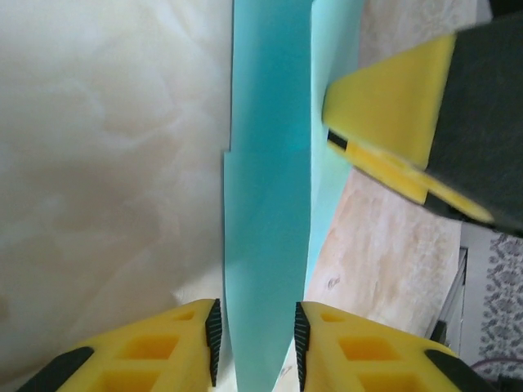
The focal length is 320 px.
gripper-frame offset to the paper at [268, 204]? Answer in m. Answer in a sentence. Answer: Travel 0.003m right, 0.026m up and 0.021m forward.
